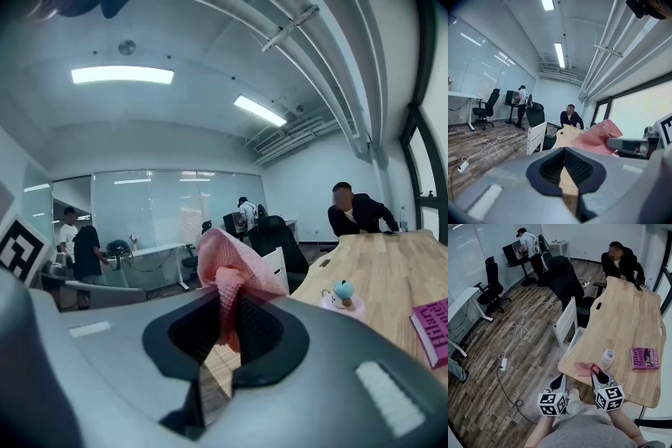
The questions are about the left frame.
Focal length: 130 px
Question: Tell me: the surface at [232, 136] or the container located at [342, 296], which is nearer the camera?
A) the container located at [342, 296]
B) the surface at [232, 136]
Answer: A

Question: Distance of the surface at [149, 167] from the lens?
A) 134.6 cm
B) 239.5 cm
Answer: B

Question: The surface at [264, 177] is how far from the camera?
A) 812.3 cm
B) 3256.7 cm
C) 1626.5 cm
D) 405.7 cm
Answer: D

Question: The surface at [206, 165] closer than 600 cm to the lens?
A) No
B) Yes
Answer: B

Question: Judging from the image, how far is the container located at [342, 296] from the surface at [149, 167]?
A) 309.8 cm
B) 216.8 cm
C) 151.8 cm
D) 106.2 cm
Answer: A

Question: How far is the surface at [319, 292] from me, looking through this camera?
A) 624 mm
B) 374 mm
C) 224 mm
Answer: B

